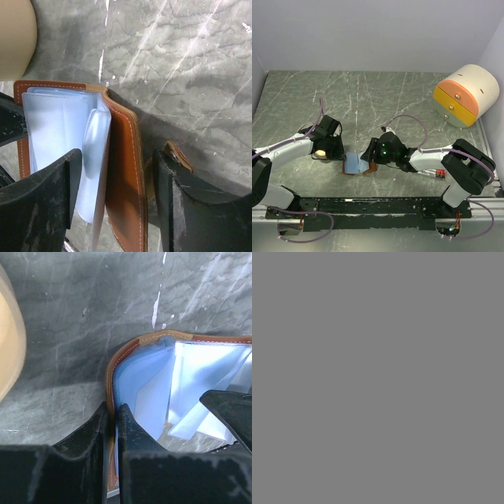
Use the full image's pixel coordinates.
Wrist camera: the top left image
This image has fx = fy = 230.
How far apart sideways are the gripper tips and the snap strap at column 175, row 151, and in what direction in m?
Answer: right: 0.036
